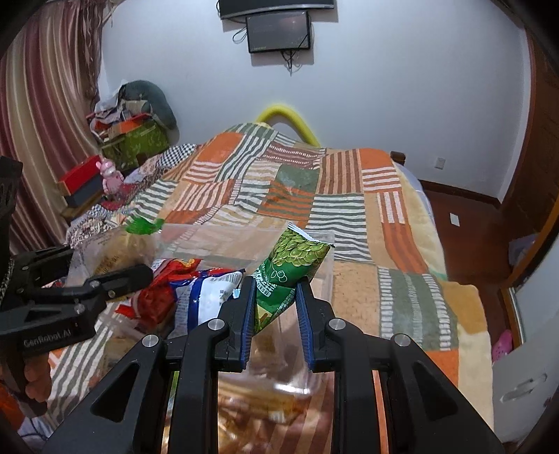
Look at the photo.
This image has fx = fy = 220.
**The patchwork blanket seen at (349, 209) closer than the green pea packet seen at (289, 269)? (Y/N)**
N

**Please tell me the depth of the point at (123, 161) as seen from the camera.**
1309 millimeters

**Say the depth of the point at (302, 127).**
1371 millimeters

**How far does the camera sit from the point at (371, 240)?**
368 millimeters

**Find the distance between the point at (346, 106) and the camera.**
1210 millimeters

